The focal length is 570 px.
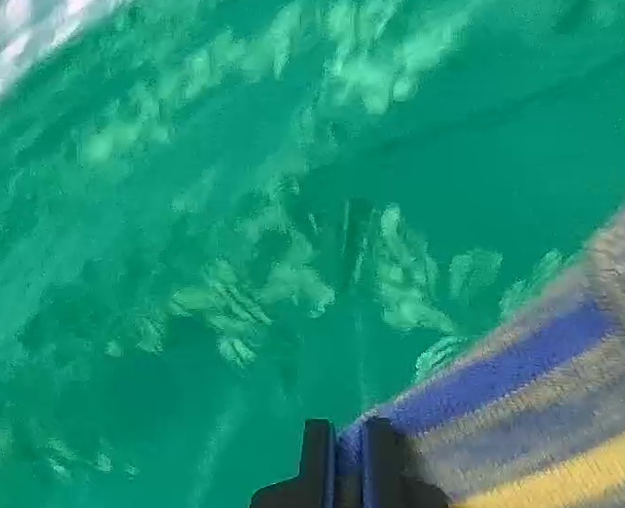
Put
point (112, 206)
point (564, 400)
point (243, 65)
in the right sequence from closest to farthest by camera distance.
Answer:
1. point (564, 400)
2. point (112, 206)
3. point (243, 65)

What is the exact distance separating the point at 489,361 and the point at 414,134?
0.358ft

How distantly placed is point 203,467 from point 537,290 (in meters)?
0.110

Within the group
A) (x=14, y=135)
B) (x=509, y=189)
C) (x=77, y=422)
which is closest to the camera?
(x=509, y=189)

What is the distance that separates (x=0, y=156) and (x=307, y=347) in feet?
1.554

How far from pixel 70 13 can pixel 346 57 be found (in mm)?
886

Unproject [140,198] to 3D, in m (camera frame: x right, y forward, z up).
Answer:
(-0.090, 0.290, 0.030)

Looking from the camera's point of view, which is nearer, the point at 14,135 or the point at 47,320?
the point at 47,320

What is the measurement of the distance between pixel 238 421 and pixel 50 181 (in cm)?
28.6

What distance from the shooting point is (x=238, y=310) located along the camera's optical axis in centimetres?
19.9

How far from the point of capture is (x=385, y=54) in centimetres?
27.2

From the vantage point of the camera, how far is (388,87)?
249 millimetres

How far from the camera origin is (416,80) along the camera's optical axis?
0.242 m

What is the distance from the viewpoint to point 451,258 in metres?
0.169

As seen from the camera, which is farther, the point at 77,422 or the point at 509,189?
the point at 77,422

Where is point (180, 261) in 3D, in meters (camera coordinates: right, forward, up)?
(-0.055, 0.235, -0.003)

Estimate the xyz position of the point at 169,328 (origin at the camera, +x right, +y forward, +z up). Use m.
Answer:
(-0.054, 0.211, -0.028)

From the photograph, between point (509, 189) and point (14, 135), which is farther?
point (14, 135)

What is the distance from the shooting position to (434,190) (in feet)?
0.631

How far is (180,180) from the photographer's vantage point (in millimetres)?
280

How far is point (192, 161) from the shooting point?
0.289m

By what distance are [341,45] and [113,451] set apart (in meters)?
0.235

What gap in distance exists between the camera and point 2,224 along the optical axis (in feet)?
1.230
